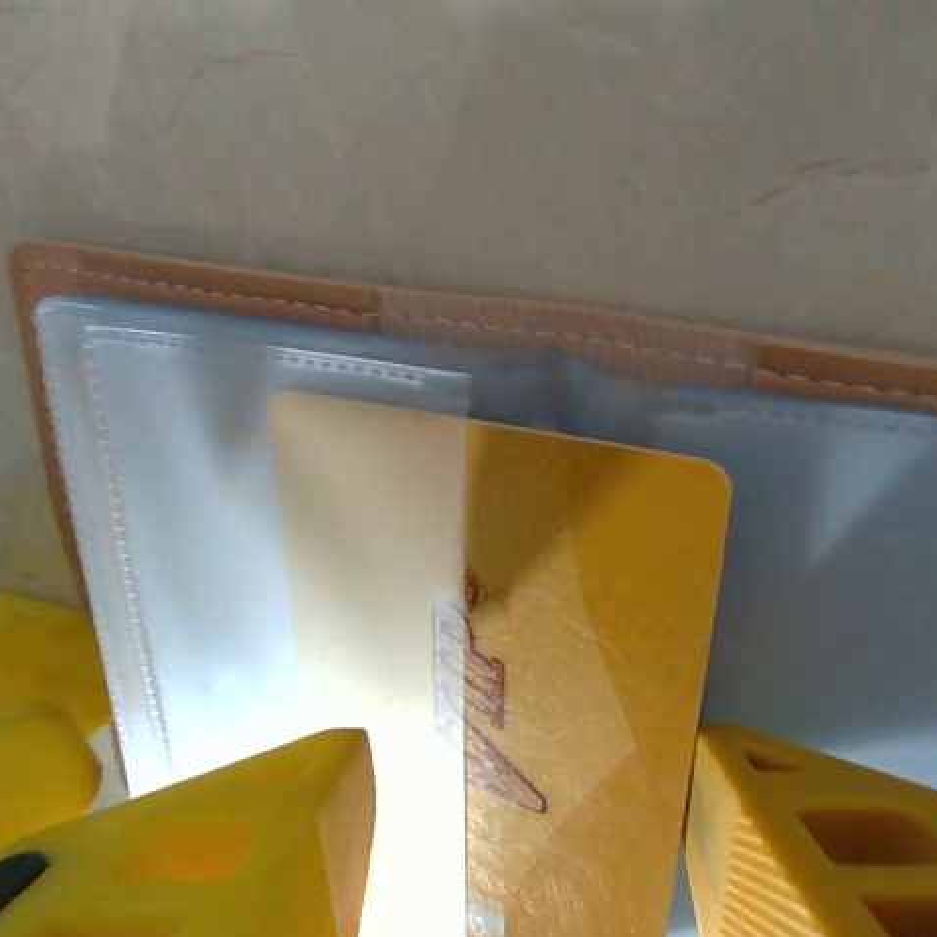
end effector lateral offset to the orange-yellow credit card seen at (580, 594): 0.6 centimetres right
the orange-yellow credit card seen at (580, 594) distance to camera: 8.6 centimetres
